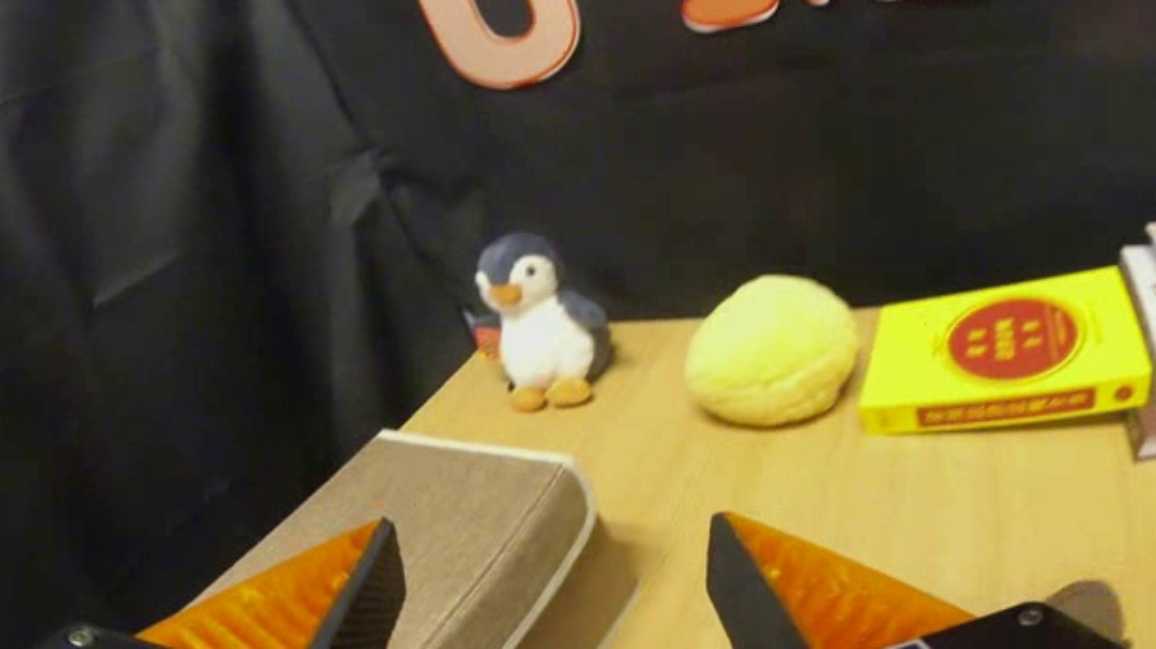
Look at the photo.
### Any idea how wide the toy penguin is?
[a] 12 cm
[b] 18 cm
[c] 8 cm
[a]

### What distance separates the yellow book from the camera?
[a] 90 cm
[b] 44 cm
[b]

